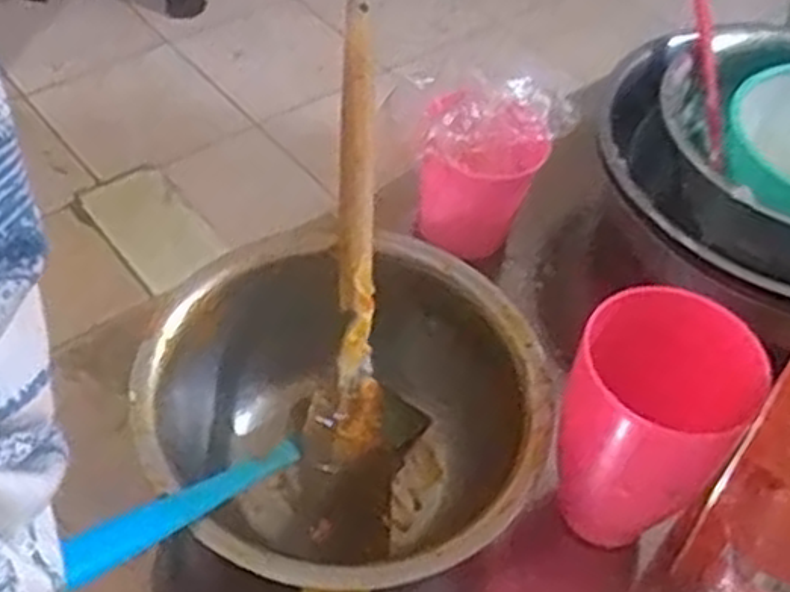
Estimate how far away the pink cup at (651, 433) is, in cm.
49.2
